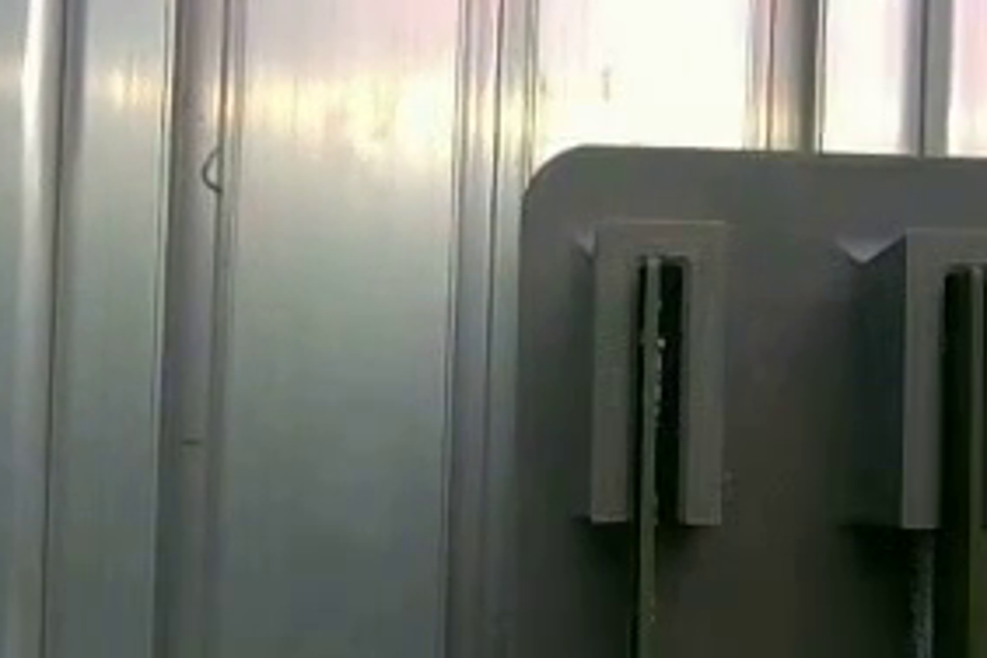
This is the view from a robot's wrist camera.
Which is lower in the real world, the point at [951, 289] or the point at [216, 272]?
The point at [216, 272].
